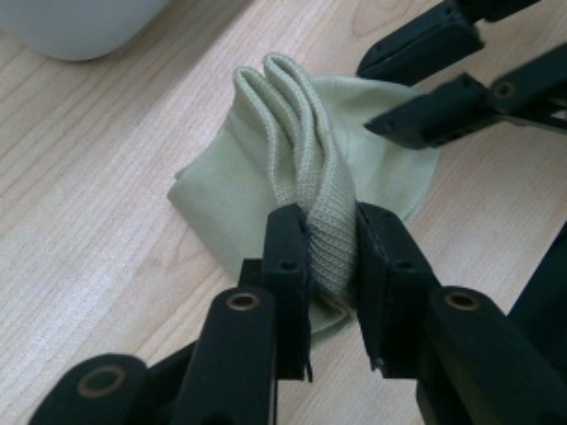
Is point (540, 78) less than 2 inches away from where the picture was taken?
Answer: no
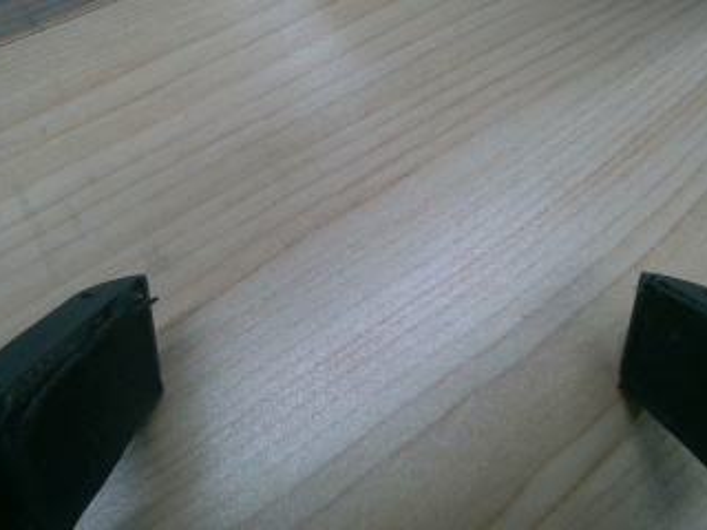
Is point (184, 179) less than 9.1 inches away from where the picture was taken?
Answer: yes
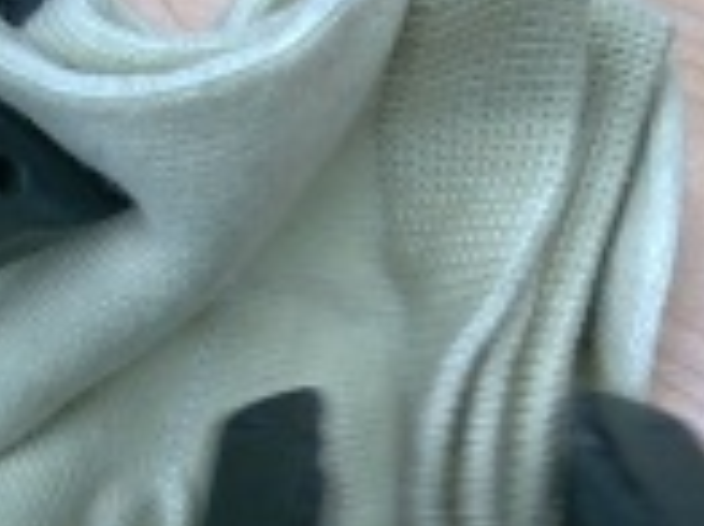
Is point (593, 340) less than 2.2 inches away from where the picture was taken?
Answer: no
